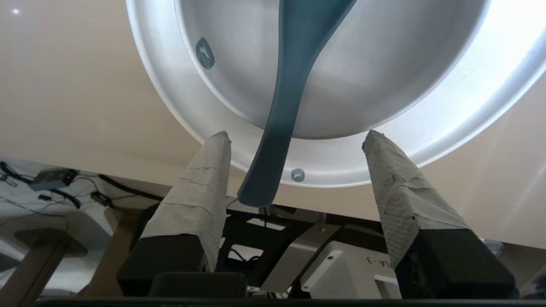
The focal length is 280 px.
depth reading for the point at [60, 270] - 198 centimeters
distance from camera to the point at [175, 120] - 22 centimeters
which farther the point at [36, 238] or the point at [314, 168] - The point at [36, 238]
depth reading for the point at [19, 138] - 23 centimeters
